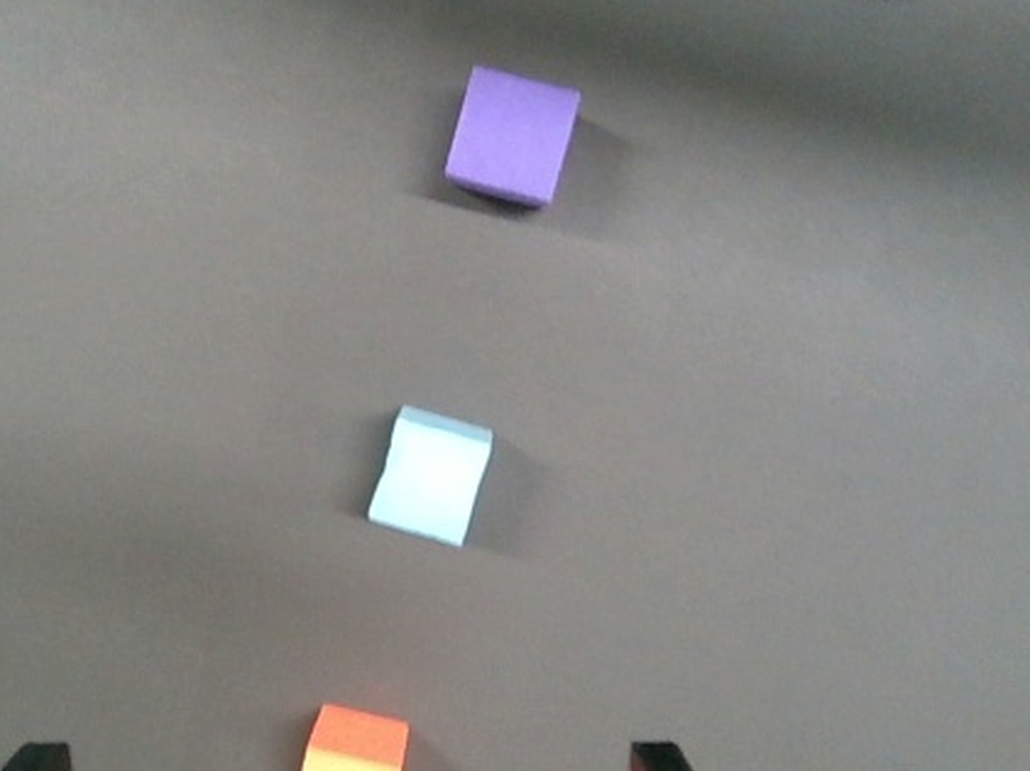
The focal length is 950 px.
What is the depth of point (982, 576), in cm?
59.4
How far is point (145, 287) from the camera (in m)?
0.609
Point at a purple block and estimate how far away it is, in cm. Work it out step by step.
Pixel: (517, 121)
Endpoints: (495, 197), (528, 79)
Span in the image = sqrt((528 - 495)^2 + (197 - 79)^2) = 123 px
Real span ≈ 6.5 cm
Distance from the camera = focal length * real span / span in the image = 950 * 6.5 / 123 = 50.2 cm
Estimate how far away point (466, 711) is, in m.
0.639
